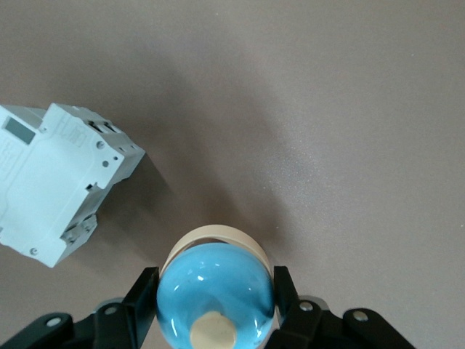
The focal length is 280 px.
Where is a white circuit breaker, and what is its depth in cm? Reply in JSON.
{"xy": [65, 155], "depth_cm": 13.7}
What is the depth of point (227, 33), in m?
0.161
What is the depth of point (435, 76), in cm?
16.6
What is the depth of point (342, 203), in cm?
17.8
